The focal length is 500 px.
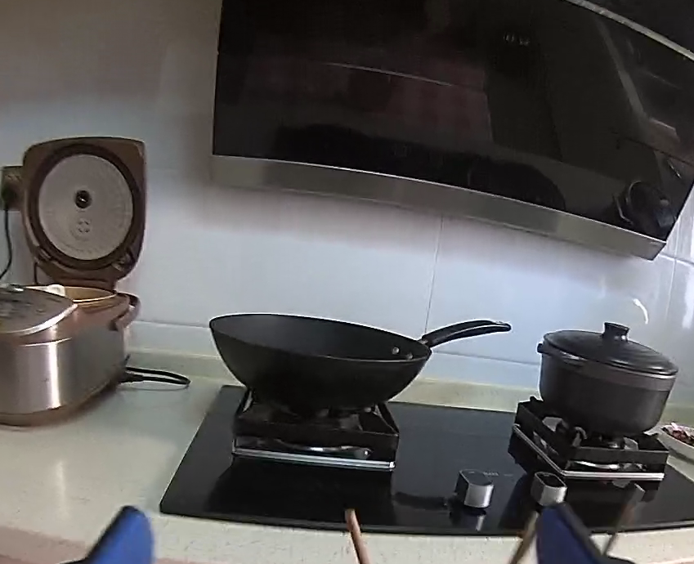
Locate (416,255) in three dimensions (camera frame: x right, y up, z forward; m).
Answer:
(0.135, 0.054, 0.984)

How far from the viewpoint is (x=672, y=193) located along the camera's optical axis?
0.848 m

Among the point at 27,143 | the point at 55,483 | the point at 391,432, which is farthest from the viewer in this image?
the point at 27,143

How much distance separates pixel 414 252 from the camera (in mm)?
984

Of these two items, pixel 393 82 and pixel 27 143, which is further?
pixel 27 143

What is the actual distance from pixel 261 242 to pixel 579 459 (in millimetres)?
676

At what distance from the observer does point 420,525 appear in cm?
48.4

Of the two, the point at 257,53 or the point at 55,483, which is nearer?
the point at 55,483

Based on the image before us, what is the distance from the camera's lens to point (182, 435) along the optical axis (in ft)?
2.121

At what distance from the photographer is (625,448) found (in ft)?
2.161

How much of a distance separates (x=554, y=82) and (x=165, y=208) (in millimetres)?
739

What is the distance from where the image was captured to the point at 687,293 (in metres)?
1.054

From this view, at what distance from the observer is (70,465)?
505 mm

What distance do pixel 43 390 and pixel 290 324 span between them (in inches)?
15.60

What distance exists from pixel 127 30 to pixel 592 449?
114.8 centimetres

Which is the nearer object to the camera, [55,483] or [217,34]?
[55,483]

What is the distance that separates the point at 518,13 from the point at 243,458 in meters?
0.767

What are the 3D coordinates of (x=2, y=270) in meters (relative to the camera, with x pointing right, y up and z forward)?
(-0.740, 0.058, 0.911)

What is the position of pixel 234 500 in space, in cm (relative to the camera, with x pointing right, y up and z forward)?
(-12.0, -22.6, 48.5)

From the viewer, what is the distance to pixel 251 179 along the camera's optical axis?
862 mm

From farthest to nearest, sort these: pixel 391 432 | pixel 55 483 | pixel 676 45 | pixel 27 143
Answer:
1. pixel 27 143
2. pixel 676 45
3. pixel 391 432
4. pixel 55 483

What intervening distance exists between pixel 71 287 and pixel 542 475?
832 mm

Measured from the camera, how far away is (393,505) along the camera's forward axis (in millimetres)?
521
